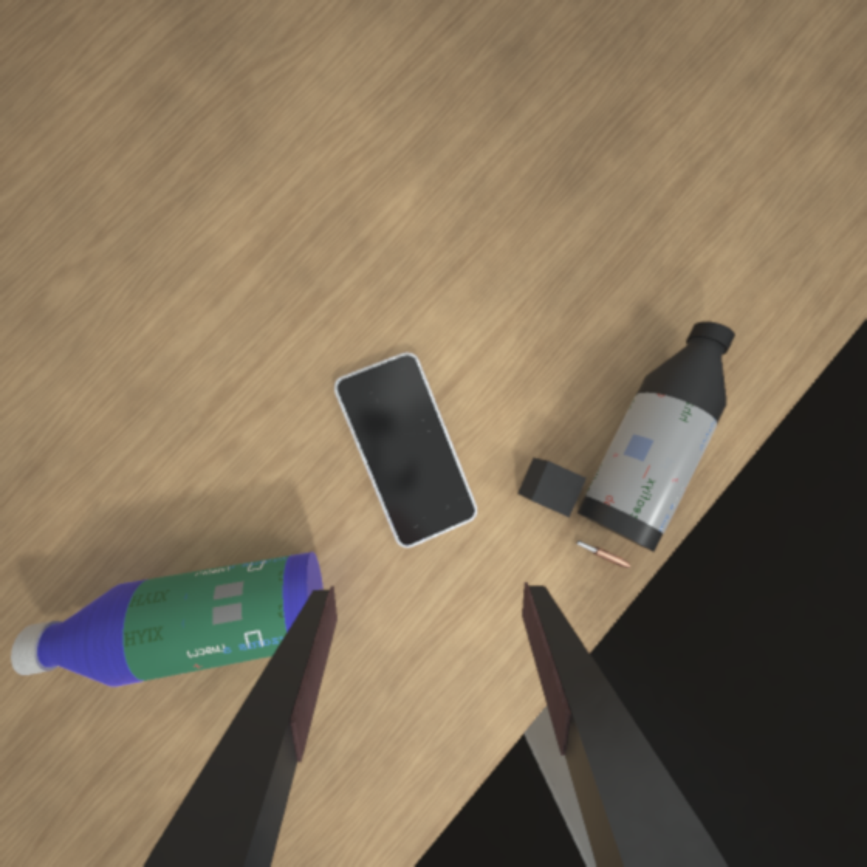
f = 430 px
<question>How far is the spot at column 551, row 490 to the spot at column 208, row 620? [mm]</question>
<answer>243</answer>
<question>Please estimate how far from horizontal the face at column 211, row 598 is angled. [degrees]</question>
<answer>41</answer>
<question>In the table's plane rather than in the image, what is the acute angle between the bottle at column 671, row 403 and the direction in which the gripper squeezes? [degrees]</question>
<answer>61</answer>
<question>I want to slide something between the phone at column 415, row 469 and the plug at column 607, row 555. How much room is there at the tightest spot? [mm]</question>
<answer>89</answer>
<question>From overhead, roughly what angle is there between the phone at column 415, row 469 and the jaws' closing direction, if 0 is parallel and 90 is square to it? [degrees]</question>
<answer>69</answer>
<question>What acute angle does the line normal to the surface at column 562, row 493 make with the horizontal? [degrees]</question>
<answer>90</answer>
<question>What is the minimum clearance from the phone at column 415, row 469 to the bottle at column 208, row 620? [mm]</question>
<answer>58</answer>
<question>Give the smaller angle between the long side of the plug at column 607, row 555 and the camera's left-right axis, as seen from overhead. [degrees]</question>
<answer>25</answer>
